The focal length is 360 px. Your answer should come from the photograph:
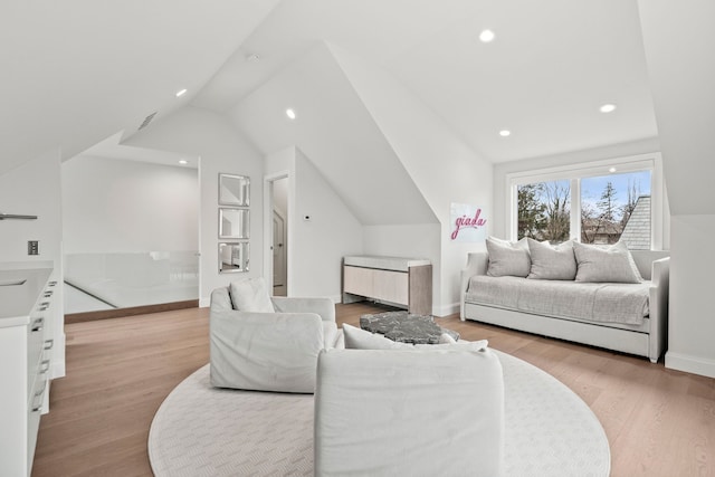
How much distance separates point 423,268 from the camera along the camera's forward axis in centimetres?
468

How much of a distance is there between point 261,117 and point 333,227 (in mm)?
1851

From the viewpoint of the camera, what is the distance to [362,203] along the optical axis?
17.6 ft

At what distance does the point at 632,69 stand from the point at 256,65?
352 centimetres

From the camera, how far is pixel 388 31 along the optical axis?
10.4ft

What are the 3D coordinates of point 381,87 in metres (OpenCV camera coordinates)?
(0.25, -1.60, 3.86)

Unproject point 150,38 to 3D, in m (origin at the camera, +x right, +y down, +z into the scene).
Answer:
(-1.13, -1.09, 1.98)

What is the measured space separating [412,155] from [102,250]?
4705 mm

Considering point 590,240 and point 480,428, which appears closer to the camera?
point 480,428

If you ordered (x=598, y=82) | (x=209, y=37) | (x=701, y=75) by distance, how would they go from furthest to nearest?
1. (x=598, y=82)
2. (x=209, y=37)
3. (x=701, y=75)

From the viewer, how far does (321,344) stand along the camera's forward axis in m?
2.32

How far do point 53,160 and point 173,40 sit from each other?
142 centimetres

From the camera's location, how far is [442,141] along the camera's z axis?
452cm

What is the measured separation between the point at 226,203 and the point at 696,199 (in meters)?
5.26

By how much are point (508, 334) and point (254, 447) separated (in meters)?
2.96

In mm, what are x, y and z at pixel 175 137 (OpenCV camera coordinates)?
(-2497, -1383, 4996)

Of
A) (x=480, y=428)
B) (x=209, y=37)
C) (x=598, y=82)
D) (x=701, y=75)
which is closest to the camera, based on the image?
(x=480, y=428)

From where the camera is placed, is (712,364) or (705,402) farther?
(712,364)

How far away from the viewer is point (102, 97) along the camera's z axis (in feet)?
7.77

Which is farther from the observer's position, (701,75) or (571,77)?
(571,77)

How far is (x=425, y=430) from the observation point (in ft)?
3.89

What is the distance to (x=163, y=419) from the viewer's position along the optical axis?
205 cm

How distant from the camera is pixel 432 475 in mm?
1177
